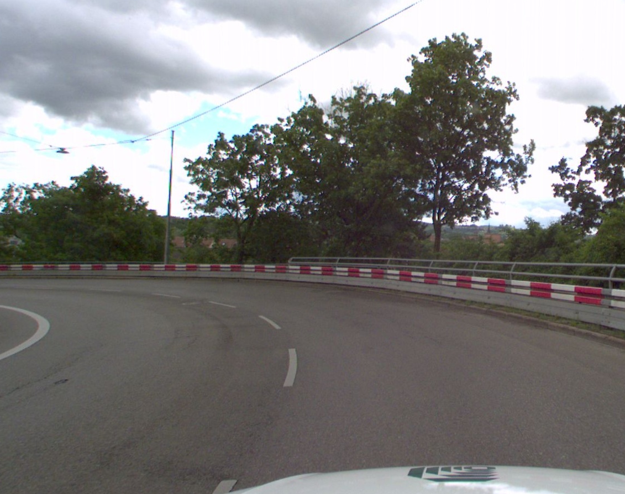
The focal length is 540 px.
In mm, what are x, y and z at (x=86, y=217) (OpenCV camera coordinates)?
(-17150, -2277, 48899)

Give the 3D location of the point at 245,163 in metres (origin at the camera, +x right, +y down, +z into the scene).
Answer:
(-3.34, -4.59, 32.11)

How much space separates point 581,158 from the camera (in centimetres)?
2298

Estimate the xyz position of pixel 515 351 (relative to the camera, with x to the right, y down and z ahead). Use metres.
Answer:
(3.20, 1.62, 7.90)

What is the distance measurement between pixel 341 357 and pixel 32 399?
3.92 meters

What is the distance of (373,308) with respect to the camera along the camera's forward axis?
1576cm

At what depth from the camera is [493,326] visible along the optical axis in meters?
10.7

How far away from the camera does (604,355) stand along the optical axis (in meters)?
7.02

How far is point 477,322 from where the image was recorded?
37.2 ft

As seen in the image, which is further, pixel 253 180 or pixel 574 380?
pixel 253 180

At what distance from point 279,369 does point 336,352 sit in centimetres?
141

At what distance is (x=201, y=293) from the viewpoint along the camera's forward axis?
2621 cm

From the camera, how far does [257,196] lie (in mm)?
32322

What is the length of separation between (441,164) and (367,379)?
61.5ft

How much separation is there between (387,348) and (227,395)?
11.1 ft

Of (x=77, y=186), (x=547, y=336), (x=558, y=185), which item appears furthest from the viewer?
(x=77, y=186)

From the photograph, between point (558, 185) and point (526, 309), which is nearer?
point (526, 309)

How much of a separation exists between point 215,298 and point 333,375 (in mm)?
16519

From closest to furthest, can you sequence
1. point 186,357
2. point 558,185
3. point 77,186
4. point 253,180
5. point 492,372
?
point 492,372 < point 186,357 < point 558,185 < point 253,180 < point 77,186

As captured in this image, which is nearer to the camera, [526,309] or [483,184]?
[526,309]

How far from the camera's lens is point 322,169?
3075cm

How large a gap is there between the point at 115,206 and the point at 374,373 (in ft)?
152

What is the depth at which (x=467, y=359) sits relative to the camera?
7.60 meters
